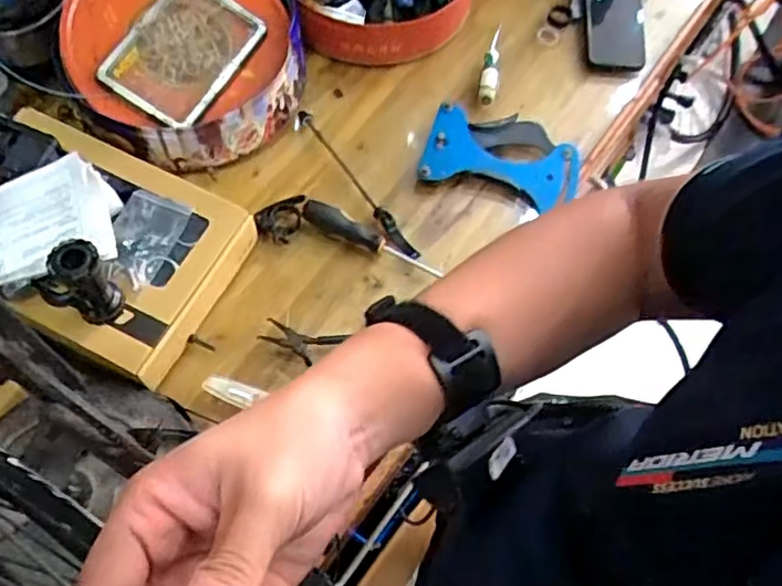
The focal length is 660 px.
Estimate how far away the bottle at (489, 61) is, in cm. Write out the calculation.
Endpoints: (498, 27), (485, 105)
Actual size ≈ 10.7 cm
Size in pixels = √((498 − 485)² + (105 − 27)²) = 79 px
Depth = focal length × actual size ÷ size in pixels = 660 × 10.7 ÷ 79 = 89.4 cm
